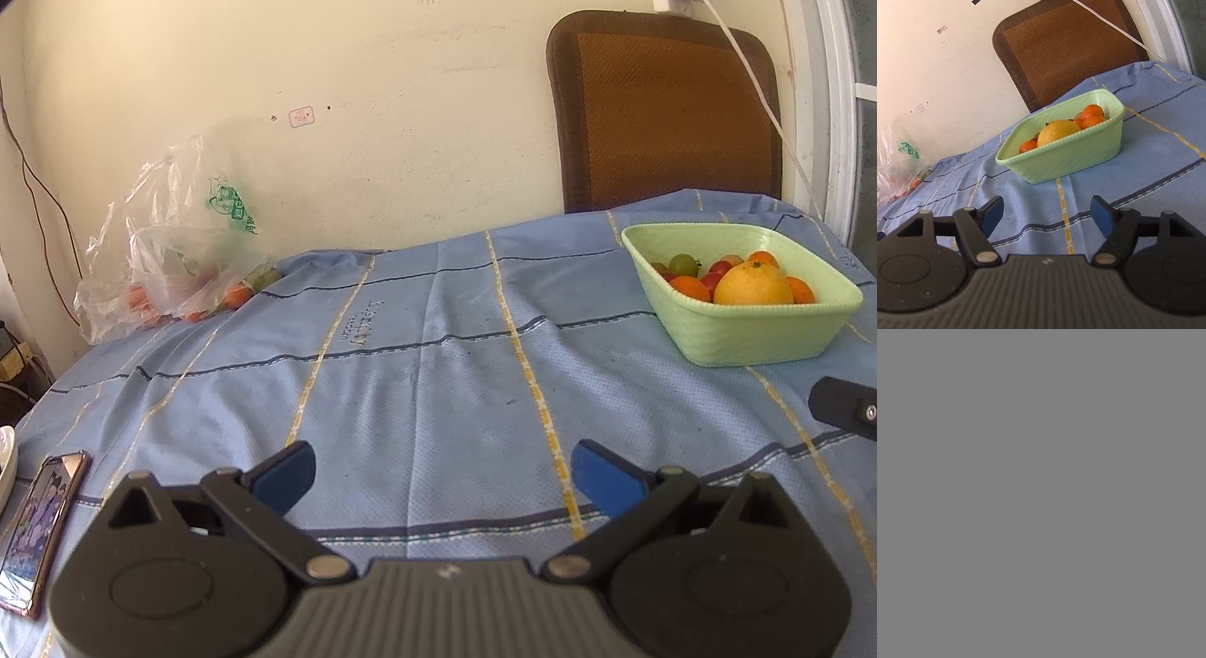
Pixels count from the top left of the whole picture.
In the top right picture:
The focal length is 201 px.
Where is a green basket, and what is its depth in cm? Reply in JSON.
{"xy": [1078, 154], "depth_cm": 22.5}
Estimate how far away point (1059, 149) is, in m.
0.218
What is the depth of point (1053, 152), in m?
0.221
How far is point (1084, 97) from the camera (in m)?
0.348
